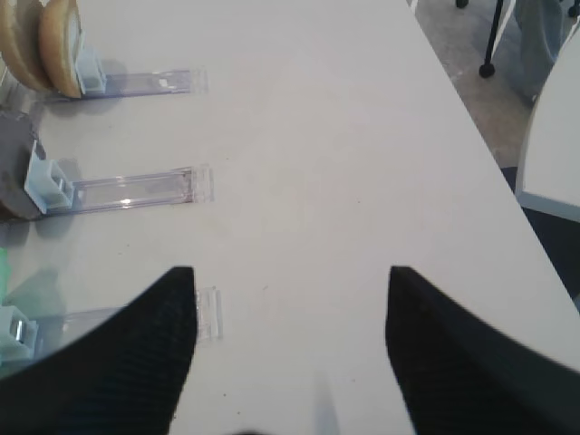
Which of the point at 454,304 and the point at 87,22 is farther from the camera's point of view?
the point at 87,22

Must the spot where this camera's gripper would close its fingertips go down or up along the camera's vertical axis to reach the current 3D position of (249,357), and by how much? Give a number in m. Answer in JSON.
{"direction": "down", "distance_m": 0.082}

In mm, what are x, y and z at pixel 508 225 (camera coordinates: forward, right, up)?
(384, 186, -19)

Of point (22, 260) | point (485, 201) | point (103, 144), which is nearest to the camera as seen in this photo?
point (22, 260)

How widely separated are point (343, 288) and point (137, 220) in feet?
0.597

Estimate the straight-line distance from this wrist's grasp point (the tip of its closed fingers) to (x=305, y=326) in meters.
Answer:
0.213

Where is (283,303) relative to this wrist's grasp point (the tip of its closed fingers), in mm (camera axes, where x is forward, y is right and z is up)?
(212, -7, -50)

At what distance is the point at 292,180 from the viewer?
1.338ft

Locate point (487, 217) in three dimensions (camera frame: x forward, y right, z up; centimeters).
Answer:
(38.8, 17.0, -1.2)

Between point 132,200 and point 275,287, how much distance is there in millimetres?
150

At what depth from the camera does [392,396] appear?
0.977 ft

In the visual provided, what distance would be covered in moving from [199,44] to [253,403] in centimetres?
40.7

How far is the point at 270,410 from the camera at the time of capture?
0.290 meters

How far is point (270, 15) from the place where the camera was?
572mm

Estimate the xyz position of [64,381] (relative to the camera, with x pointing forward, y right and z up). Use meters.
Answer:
(0.066, -0.034, -0.026)

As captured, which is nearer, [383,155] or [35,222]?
[35,222]

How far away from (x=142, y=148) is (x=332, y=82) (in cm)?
21.7

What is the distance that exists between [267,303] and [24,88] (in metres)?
0.356

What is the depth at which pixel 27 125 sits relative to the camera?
359mm

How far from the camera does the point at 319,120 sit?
45.7 centimetres

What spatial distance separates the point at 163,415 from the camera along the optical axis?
3.80 inches

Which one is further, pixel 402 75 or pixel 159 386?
pixel 402 75

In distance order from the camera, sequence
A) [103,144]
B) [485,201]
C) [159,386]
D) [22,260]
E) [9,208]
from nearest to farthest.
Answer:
1. [159,386]
2. [9,208]
3. [22,260]
4. [485,201]
5. [103,144]

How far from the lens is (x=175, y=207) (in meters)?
0.385

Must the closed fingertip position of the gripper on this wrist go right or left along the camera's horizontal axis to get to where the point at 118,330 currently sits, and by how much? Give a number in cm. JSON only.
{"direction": "left", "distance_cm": 3.3}

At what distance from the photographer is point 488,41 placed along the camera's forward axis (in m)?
1.808

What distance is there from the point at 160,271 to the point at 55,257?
3.34 inches
